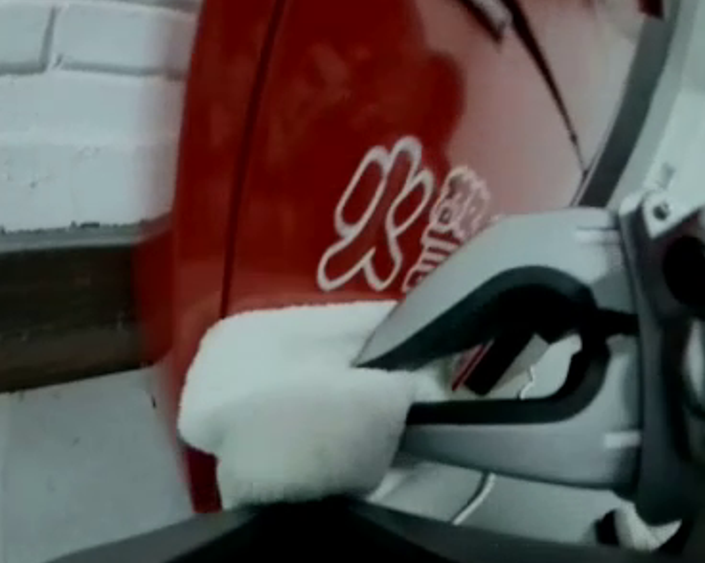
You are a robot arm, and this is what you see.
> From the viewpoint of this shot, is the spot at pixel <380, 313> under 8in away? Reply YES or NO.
YES
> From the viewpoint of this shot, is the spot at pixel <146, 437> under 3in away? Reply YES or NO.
NO
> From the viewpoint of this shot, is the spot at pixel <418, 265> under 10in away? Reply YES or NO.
YES
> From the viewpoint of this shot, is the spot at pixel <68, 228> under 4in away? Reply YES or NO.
NO
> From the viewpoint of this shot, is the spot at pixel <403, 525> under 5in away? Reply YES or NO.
YES
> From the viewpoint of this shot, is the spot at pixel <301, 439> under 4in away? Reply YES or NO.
YES
